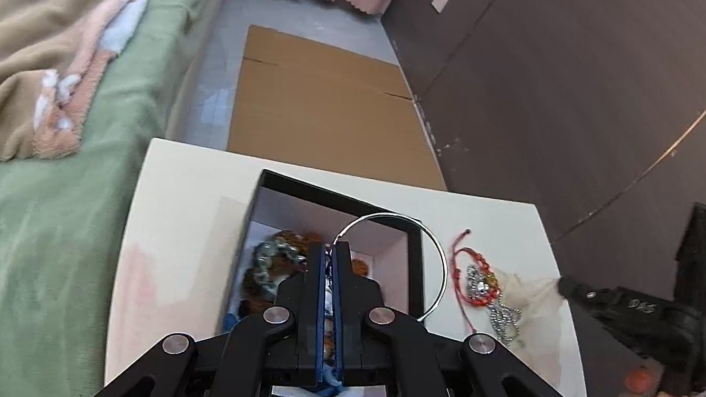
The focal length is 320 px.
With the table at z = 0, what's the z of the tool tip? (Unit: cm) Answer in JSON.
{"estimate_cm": 8.1}
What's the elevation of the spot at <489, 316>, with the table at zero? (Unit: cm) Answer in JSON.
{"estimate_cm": 0.0}
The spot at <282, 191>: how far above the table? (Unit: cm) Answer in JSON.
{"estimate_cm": 4.6}
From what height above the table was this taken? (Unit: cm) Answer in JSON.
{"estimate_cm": 19.6}
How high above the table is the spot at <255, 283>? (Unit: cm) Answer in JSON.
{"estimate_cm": 3.1}
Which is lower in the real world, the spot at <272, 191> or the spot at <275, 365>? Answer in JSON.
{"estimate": "spot at <272, 191>"}
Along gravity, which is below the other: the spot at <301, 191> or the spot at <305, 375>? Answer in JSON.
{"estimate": "spot at <301, 191>"}
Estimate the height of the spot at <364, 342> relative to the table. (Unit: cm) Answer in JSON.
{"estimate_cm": 12.3}
